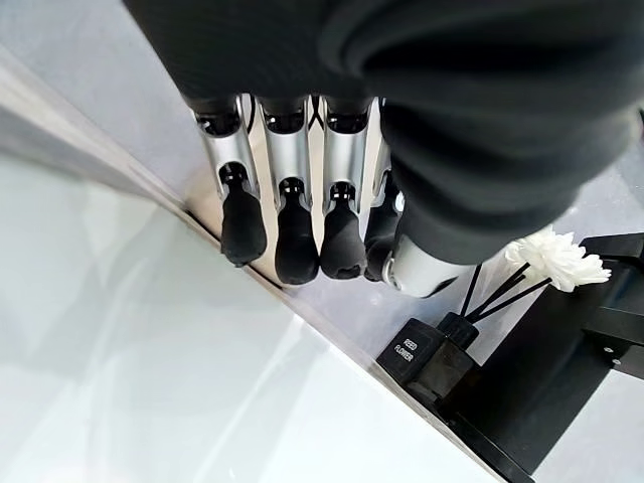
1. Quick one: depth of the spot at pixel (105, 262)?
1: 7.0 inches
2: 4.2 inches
2
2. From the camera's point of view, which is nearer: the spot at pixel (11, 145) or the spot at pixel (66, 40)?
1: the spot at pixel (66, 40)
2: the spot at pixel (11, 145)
2
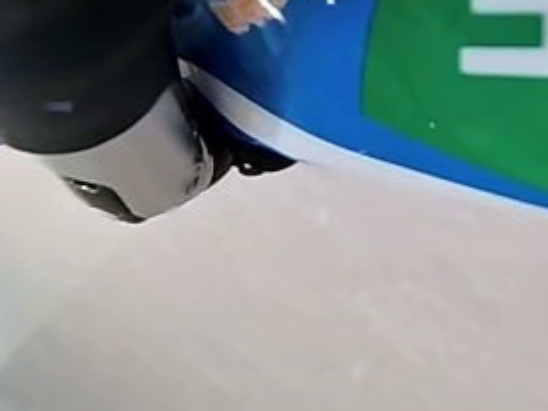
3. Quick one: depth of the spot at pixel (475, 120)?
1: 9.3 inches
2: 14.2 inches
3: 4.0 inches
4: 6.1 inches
3
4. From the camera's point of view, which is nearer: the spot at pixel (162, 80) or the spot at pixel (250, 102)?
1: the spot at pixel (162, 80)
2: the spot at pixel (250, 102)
1
